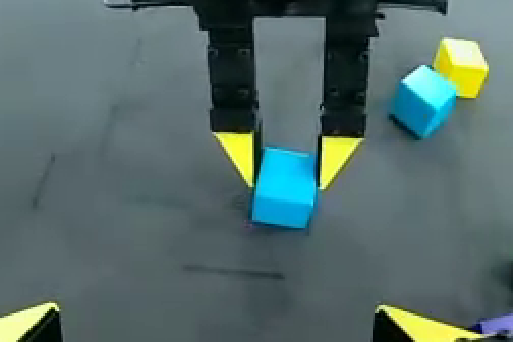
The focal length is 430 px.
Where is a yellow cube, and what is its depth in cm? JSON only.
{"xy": [461, 60], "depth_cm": 25.7}
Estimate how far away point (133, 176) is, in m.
0.257
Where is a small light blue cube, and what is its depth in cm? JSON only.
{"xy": [288, 178], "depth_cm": 21.6}
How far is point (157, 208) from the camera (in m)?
0.243
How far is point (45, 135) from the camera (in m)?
0.280
